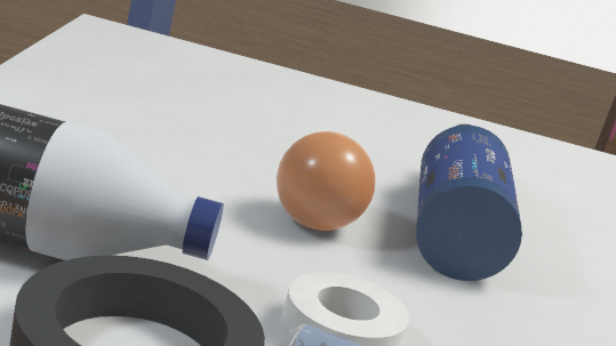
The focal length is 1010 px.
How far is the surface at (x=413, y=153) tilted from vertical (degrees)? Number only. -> 90
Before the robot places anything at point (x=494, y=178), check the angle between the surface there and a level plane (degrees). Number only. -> 13
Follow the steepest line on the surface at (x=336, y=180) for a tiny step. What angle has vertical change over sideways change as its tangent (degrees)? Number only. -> 65
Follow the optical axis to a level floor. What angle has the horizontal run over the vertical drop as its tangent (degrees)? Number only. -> 69
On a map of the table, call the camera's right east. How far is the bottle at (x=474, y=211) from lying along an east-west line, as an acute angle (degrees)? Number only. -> 83
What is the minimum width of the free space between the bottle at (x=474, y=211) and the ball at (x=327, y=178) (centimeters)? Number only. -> 2.8
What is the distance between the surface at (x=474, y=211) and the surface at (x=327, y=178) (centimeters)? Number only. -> 8.7
